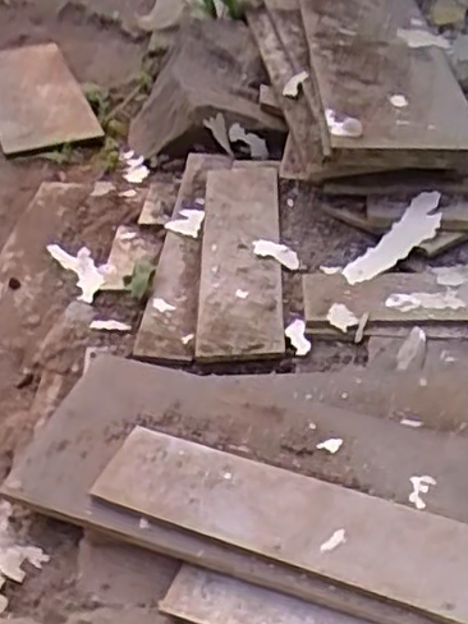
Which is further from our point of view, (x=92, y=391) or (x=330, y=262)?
(x=330, y=262)

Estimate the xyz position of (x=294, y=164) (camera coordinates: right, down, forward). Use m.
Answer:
(0.067, -0.162, 0.900)

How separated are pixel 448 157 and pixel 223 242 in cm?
22.9

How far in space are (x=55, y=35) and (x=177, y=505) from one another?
43.16 inches

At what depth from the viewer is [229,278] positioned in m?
0.747

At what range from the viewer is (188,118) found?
1008 millimetres

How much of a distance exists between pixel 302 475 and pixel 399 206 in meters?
0.350

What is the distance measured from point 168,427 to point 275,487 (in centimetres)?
10.4

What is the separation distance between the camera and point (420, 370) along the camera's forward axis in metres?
0.637

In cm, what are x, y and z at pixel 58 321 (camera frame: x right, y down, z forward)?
(-16.7, 0.9, 76.2)

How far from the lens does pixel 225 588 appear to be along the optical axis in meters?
0.508

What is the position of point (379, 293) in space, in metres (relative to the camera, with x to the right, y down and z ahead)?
(0.128, -0.016, 0.712)

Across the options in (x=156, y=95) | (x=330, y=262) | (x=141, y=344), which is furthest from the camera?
(x=156, y=95)

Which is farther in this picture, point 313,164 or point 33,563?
point 313,164

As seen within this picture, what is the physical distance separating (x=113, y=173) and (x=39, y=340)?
0.343 m

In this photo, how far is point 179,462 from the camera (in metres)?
0.562

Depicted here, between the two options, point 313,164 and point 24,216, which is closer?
point 313,164

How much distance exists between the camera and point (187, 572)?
1.709 ft

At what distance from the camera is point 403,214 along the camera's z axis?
0.781m

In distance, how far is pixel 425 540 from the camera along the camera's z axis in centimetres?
49.2

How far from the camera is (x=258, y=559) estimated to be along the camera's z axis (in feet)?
1.640

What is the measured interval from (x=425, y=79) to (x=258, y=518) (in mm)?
580

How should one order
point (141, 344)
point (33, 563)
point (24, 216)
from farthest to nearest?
point (24, 216)
point (141, 344)
point (33, 563)
